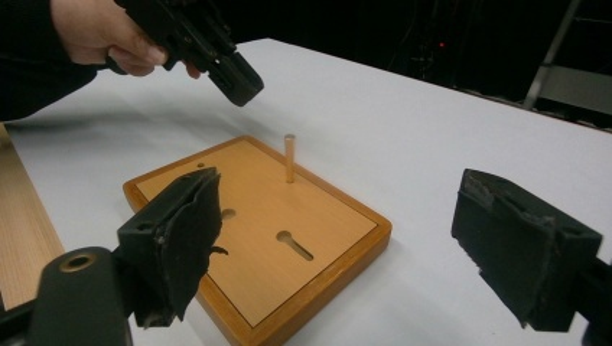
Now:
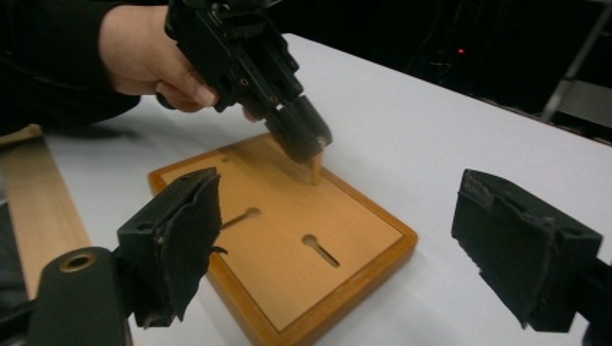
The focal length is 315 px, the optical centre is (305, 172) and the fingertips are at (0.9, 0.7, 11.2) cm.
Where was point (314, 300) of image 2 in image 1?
[288, 294]
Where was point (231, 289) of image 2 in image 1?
[206, 288]
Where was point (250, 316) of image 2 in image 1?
[224, 314]
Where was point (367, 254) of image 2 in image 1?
[341, 246]
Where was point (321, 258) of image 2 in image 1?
[295, 253]
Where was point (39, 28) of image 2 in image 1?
out of view
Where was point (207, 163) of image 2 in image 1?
[184, 169]
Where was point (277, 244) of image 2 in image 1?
[252, 242]
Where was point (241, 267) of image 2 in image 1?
[215, 267]
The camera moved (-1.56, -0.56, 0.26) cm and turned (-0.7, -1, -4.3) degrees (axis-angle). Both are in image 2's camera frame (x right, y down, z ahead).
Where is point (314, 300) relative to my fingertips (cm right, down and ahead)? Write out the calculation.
In image 1: (288, 294)
Lens distortion: small
Without the rotation = (288, 294) rotated by (0.7, 1, 4.3) degrees = (285, 288)
Parallax in x = 285 - 314 = -29 px
Pixels from centre = 285 - 305 = -20 px
Depth = (focal length * move right - pixels from centre * move ahead) / parallax = (315 * (-1.56) - (-20) * 0.26) / (-29) = (-491.4 - (-5.2)) / (-29) = -486.2 / (-29) = 16.8 cm
Right of the camera = (x - centre x) * depth / focal length = (314 - 305) * 16.8 / 315 = 0.5 cm
Down from the camera = (y - centre y) * depth / focal length = (300 - 172) * 16.8 / 315 = 6.8 cm
From the fingertips = (right, down, depth) - fingertips = (0.5, 6.8, 16.8) - (0.9, 0.7, 11.2) = (-0.4, 6.1, 5.6) cm
Is that point where the fingertips would close? no
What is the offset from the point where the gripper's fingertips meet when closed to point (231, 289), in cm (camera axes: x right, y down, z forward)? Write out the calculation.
In image 1: (206, 288)
Lens distortion: small
Without the rotation = (206, 288) rotated by (0.7, 1, 4.3) degrees = (204, 276)
Parallax in x = 204 - 231 = -27 px
Pixels from centre = 204 - 305 = -101 px
Depth = (focal length * move right - pixels from centre * move ahead) / parallax = (315 * (-1.56) - (-101) * 0.26) / (-27) = (-491.4 - (-26.26)) / (-27) = -465.14 / (-27) = 17.2 cm
Right of the camera = (x - centre x) * depth / focal length = (231 - 305) * 17.2 / 315 = -4.0 cm
Down from the camera = (y - centre y) * depth / focal length = (289 - 172) * 17.2 / 315 = 6.4 cm
From the fingertips = (right, down, depth) - fingertips = (-4.0, 6.4, 17.2) - (0.9, 0.7, 11.2) = (-4.9, 5.7, 6.0) cm
Is that point where the fingertips would close? no
